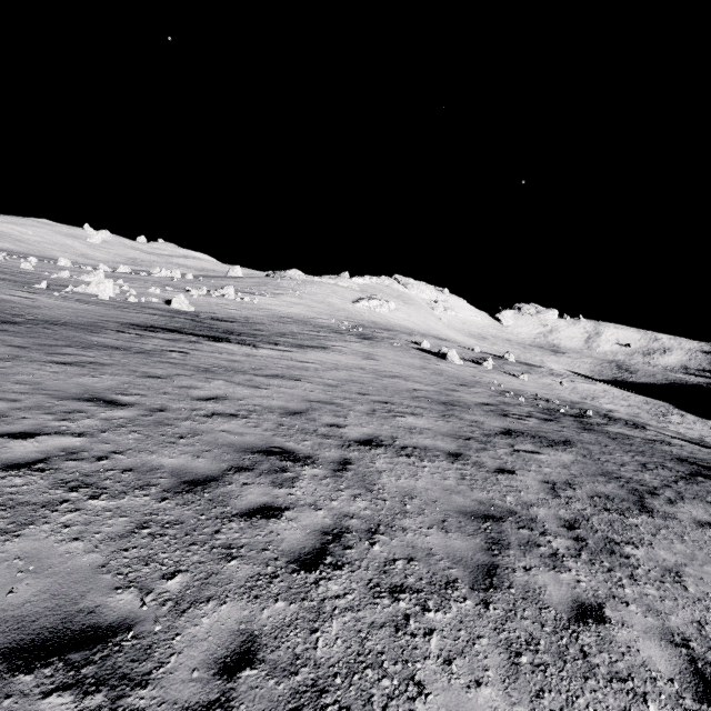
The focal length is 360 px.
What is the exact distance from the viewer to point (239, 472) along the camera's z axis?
225 inches

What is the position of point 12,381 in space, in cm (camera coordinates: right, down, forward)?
(-724, 55, 751)

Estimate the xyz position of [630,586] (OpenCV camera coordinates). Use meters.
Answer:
(3.78, 3.17, 4.89)

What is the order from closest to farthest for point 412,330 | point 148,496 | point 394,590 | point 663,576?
1. point 394,590
2. point 148,496
3. point 663,576
4. point 412,330

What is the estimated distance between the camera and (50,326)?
13.5 m

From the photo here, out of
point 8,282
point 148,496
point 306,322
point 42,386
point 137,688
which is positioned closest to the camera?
point 137,688

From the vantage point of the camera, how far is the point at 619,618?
4211mm

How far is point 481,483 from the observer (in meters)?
7.25

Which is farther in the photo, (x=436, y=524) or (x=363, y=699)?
(x=436, y=524)

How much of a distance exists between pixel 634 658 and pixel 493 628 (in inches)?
58.6

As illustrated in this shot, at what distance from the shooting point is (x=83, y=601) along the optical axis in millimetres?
3064

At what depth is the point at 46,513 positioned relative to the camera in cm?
397

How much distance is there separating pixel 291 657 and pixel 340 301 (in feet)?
219

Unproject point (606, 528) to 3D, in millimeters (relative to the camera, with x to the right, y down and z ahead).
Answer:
(4564, 3147, 6477)

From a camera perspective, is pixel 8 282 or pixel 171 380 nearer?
pixel 171 380

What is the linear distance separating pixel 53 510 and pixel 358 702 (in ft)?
12.5

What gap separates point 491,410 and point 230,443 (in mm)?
11394

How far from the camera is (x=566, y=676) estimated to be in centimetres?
330

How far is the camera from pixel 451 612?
12.4 feet

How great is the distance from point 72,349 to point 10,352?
63.2 inches

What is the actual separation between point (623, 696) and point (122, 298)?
109ft

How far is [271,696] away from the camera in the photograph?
104 inches

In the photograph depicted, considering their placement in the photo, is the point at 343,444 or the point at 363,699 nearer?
the point at 363,699
